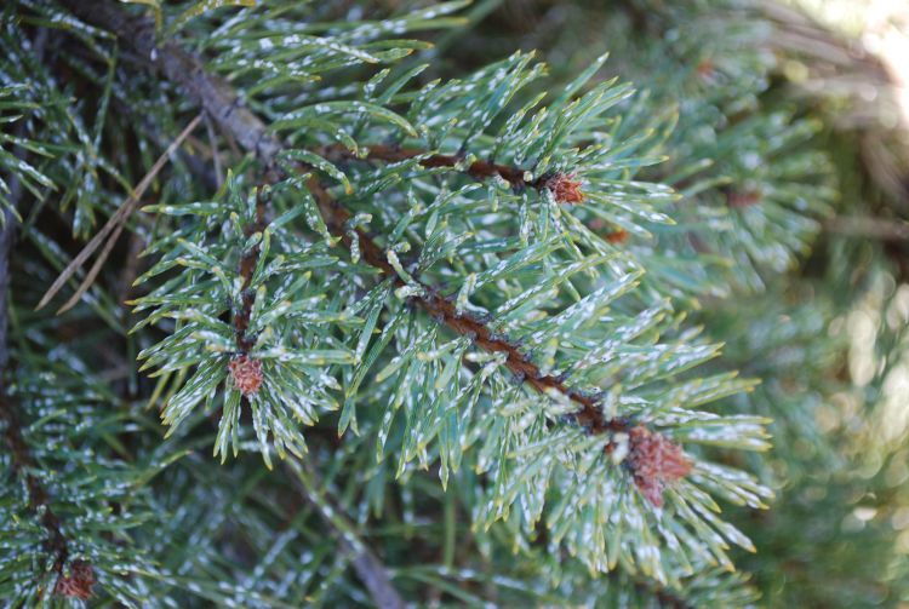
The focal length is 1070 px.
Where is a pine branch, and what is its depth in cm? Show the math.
Position in the image: (433, 161)
Opposite edges: (316, 149), (544, 178)
Apparent size = √((544 - 316)² + (178 - 149)²) = 230 px
Real size ≈ 4.8 cm
Depth = focal length · real size / apparent size = 1070 · 4.8 / 230 = 22.3 cm
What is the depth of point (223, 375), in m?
0.200
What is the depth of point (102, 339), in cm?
28.6
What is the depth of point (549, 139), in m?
0.214
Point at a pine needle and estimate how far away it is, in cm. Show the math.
Position in the image: (110, 227)
Opposite edges: (38, 309), (200, 113)
Apparent size = √((200 - 38)² + (309 - 113)²) = 254 px
Real size ≈ 5.6 cm
Depth = focal length · real size / apparent size = 1070 · 5.6 / 254 = 23.6 cm
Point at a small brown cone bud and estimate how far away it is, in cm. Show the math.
Position in the image: (655, 463)
Opposite edges: (641, 425), (662, 505)
Apparent size = √((662 - 641)² + (505 - 425)²) = 83 px
Real size ≈ 1.5 cm
Depth = focal length · real size / apparent size = 1070 · 1.5 / 83 = 19.3 cm
